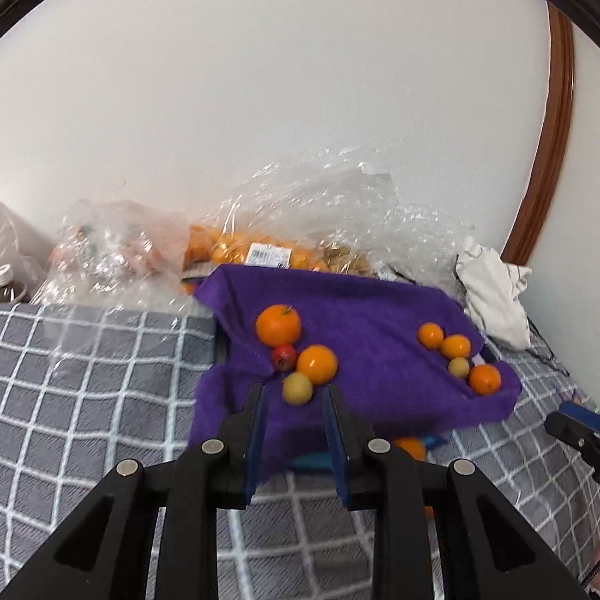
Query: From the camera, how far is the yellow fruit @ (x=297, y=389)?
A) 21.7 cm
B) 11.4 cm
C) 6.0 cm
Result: A)
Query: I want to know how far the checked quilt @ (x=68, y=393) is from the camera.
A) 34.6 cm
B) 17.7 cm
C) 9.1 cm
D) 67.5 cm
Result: B)
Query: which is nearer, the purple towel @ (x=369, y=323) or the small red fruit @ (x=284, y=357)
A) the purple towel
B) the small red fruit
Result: B)
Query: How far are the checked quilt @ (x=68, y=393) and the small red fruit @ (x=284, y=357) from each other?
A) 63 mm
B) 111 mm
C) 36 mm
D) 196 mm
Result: D)
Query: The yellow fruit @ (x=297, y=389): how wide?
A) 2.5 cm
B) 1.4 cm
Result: A)
